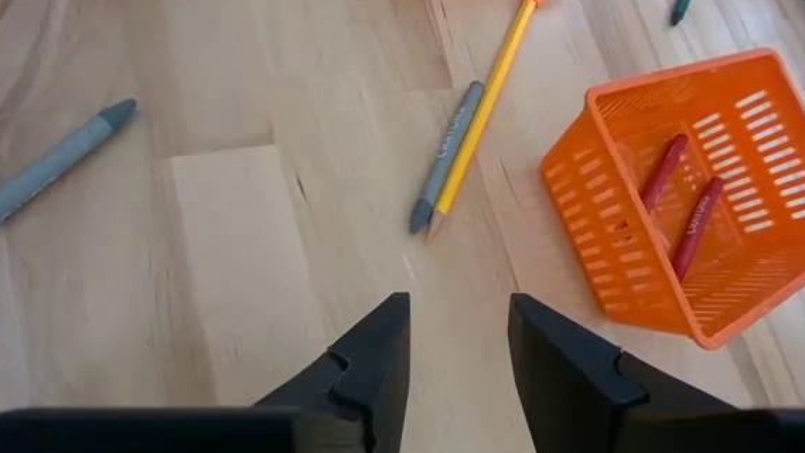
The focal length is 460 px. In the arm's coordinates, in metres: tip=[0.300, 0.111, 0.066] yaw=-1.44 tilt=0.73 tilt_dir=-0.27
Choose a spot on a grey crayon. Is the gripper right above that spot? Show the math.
Grey crayon: pixel (50, 166)
Where the gripper would land: (378, 336)
Offset right in the image: about -0.118 m
Offset up in the image: about 0.052 m
Image right, in the arm's axes = (cos(yaw), sin(yaw)) = (cos(-1.44), sin(-1.44)) = (0.130, -0.991)
Image up, in the arm's axes = (-sin(yaw), cos(yaw)) = (0.991, 0.130)
Move = offset right * image right + offset up * image up = -0.118 * (0.130, -0.991) + 0.052 * (0.991, 0.130) = (0.036, 0.124) m
New position = tip + move = (0.300, 0.111) + (0.036, 0.124) = (0.336, 0.235) m
Distance to move = sqrt(0.036^2 + 0.124^2) = 0.129 m
Lined up (within 0.02 m)? 0.129 >= 0.02, so no
